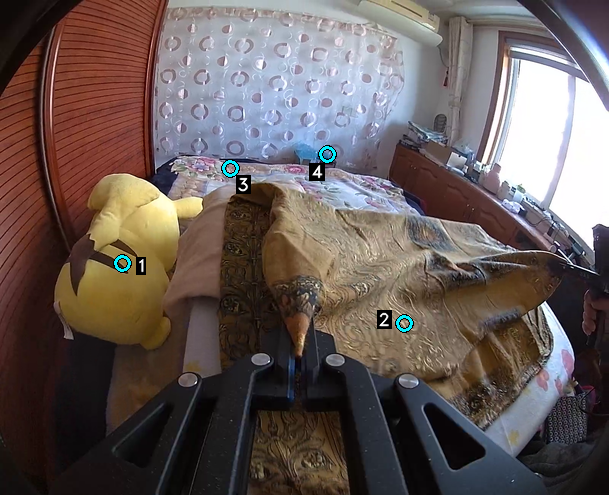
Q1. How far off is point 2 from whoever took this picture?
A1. approximately 19 cm

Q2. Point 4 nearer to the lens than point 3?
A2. no

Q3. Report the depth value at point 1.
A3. approximately 32 cm

